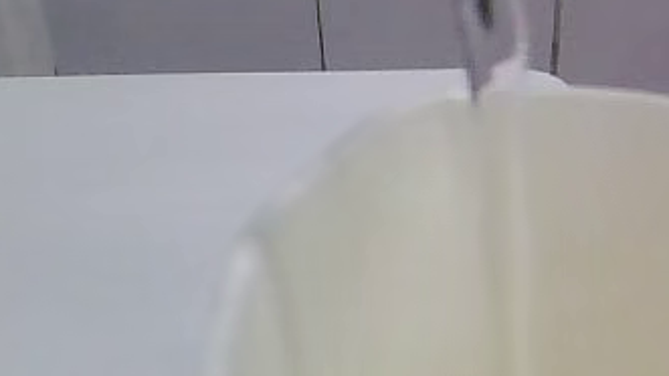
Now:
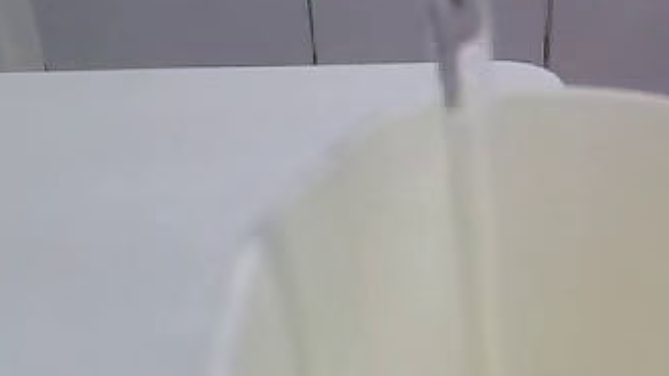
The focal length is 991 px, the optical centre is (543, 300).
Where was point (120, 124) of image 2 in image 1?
[130, 129]
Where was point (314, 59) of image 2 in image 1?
[324, 65]
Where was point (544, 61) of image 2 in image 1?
[552, 66]
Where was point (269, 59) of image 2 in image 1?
[278, 65]
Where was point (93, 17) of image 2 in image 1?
[104, 22]
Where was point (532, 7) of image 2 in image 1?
[540, 13]
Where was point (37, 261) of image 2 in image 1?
[48, 265]
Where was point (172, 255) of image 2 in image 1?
[182, 260]
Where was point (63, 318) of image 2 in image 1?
[73, 322]
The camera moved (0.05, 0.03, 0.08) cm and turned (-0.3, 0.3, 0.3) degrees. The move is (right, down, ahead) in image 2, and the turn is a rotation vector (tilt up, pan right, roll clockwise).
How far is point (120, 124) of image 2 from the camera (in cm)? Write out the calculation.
In image 1: (130, 129)
Lens distortion: small
With the camera's turn undone = (130, 129) rotated by (0.3, -0.3, -0.3) degrees = (123, 125)
Disparity in x = 123 - 120 = 3 px, too small to triangulate
Depth by eye ≈ 44.0 cm
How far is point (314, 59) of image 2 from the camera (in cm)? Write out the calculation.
In image 1: (324, 65)
Lens distortion: small
With the camera's turn undone = (324, 65) rotated by (0.3, -0.3, -0.3) degrees = (317, 60)
Disparity in x = 317 - 314 = 3 px, too small to triangulate
Depth by eye ≈ 163.1 cm
